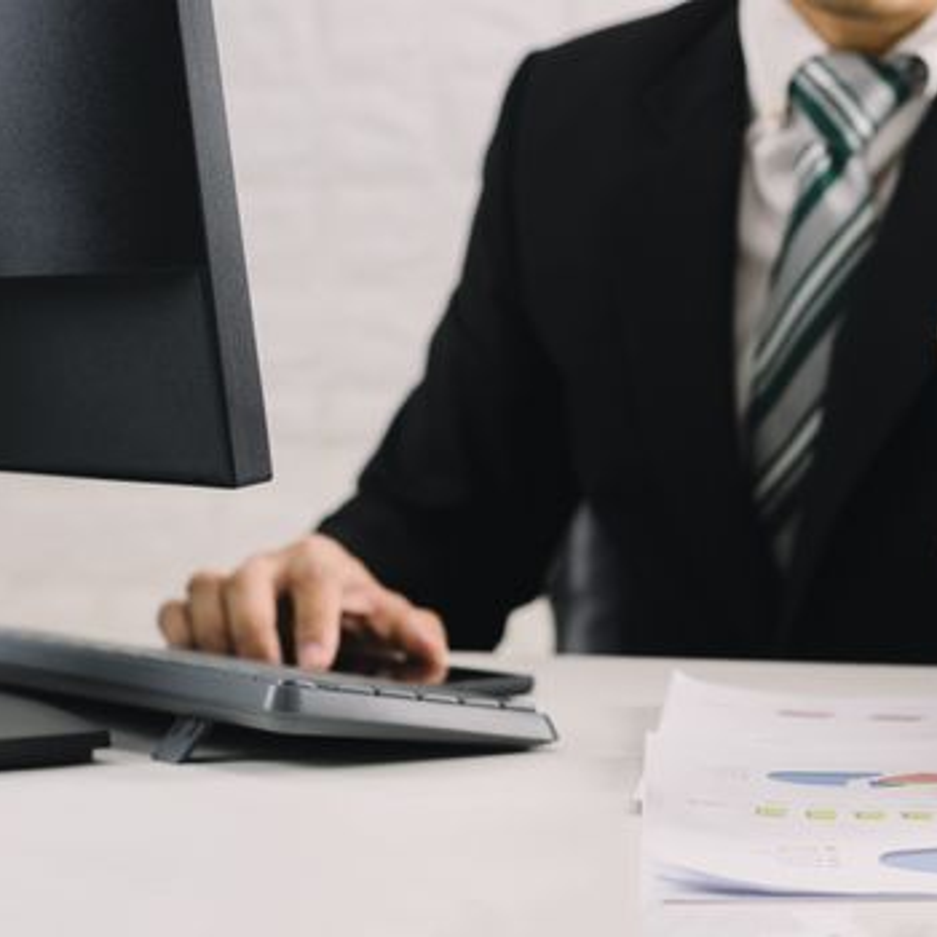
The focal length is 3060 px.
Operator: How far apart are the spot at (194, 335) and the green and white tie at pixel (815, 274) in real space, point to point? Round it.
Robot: around 2 ft
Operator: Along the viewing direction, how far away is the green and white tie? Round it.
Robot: around 6 ft
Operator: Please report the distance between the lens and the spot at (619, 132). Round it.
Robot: around 6 ft
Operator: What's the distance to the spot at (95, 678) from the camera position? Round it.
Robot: around 4 ft
